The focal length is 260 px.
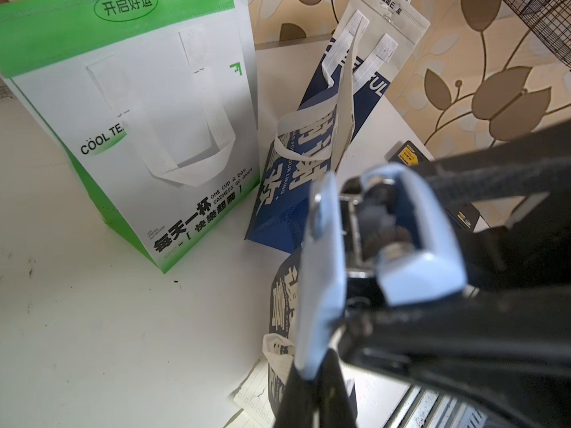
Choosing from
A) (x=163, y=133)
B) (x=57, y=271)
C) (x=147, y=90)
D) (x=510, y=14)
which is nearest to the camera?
(x=147, y=90)

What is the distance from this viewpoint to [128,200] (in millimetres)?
273

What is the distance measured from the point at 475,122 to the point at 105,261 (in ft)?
2.653

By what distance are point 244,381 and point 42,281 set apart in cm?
26.6

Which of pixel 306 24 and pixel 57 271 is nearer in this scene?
pixel 57 271

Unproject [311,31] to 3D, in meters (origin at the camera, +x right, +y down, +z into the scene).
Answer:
(0.075, -0.473, 0.725)

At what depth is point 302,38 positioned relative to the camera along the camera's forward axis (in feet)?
2.374

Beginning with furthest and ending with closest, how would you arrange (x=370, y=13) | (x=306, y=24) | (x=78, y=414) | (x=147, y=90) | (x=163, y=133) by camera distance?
1. (x=306, y=24)
2. (x=370, y=13)
3. (x=78, y=414)
4. (x=163, y=133)
5. (x=147, y=90)

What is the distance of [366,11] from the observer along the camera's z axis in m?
0.382

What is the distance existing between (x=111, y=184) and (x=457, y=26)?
754 mm

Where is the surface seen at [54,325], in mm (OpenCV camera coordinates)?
(-260, 119, 333)

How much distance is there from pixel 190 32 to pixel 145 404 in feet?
1.237

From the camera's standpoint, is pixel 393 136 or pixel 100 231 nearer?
pixel 100 231

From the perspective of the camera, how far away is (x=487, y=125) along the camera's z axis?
1.972 feet

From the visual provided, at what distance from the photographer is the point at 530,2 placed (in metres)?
0.411

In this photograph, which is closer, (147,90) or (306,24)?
(147,90)

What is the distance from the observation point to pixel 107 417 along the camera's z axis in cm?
31.1

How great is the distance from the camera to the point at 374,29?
0.389 m

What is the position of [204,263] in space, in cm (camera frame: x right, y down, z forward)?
(-11.4, 6.8, 40.2)

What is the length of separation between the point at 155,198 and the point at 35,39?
144mm

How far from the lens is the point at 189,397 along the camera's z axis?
334 millimetres

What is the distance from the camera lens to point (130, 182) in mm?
268

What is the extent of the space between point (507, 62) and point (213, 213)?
0.683 meters
